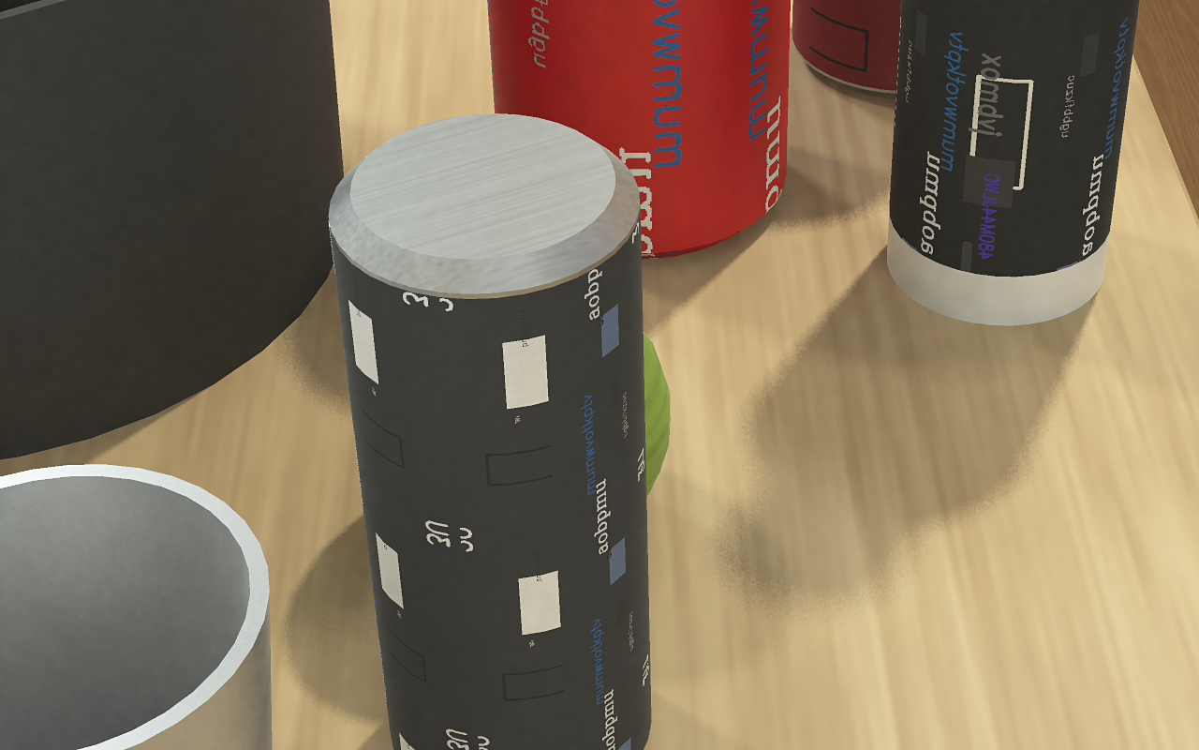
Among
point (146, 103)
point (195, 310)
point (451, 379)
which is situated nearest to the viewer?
point (451, 379)

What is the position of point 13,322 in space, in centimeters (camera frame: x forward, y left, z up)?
(52.7, 13.3, 1.2)

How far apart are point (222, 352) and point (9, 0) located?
0.178 metres

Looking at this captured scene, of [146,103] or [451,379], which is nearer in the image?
[451,379]

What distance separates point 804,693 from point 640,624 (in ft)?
0.182

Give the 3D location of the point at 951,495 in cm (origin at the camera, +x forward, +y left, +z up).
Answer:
(52.9, -8.0, -2.7)

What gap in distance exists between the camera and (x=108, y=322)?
1.767ft

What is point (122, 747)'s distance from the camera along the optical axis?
33.6cm

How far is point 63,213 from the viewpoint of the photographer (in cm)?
51.6

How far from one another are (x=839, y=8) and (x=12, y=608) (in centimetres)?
34.0

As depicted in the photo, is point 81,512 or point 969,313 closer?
point 81,512

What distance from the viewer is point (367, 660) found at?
492mm

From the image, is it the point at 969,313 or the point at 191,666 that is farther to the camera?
the point at 969,313

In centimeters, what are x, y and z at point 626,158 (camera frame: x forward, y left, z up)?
(58.1, -0.7, 5.4)

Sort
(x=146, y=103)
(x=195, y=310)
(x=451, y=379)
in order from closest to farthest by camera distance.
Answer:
(x=451, y=379) → (x=146, y=103) → (x=195, y=310)

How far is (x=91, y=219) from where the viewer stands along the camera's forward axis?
521mm

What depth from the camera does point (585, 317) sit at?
1.260ft

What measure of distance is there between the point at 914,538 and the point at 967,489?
0.070 ft

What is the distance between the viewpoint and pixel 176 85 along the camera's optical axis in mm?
518

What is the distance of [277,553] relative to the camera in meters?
0.520

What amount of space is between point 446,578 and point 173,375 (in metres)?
0.167

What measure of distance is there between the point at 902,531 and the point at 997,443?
0.039m

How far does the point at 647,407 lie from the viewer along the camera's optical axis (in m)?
0.491
